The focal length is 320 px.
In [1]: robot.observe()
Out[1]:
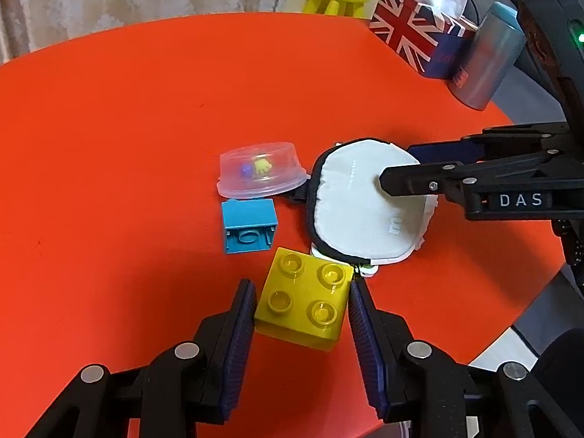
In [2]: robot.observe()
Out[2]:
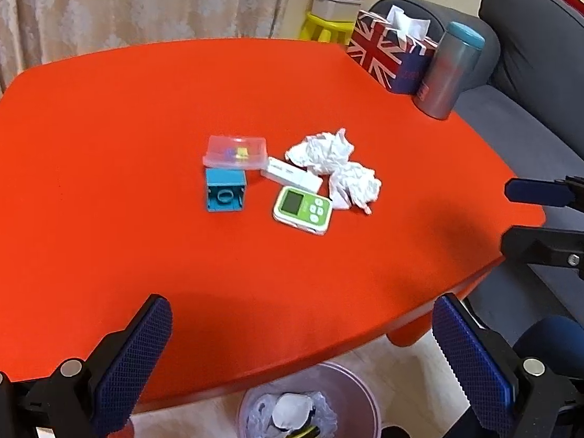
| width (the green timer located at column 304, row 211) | 2 inches |
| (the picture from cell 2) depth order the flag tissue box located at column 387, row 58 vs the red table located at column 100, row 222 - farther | The flag tissue box |
